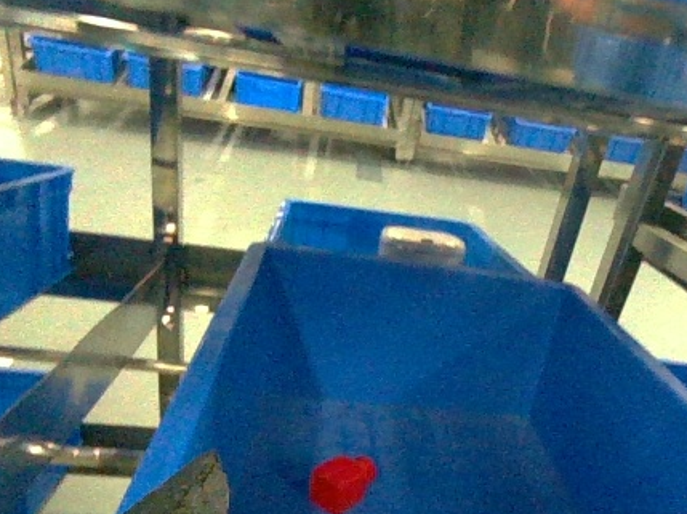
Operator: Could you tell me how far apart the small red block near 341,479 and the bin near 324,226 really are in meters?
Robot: 0.606
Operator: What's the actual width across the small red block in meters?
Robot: 0.057
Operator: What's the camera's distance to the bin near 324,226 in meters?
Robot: 1.052
